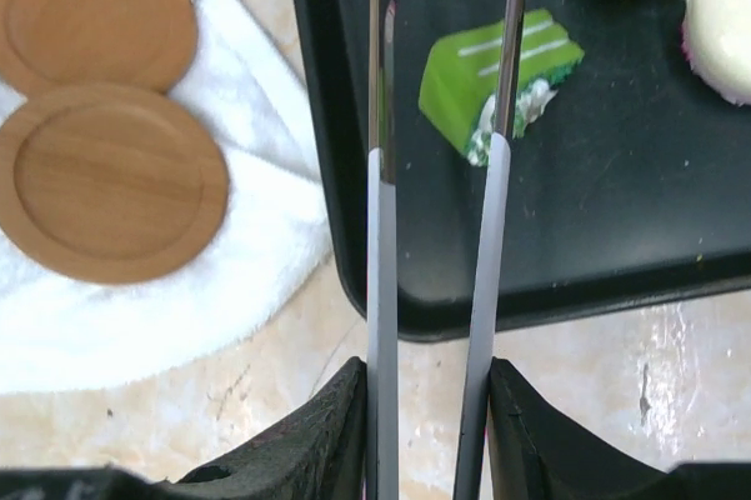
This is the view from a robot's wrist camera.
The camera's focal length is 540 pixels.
If the goal is to get the tray seen at (689,196) nearer the photo's vertical midline, should I tap its right or left side?
Options: right | left
Answer: right
If air were blown at the tray seen at (689,196) from the outside inward toward the photo's middle, which way would the tray seen at (689,196) be pushed, right or left?
Options: left | right
Answer: left
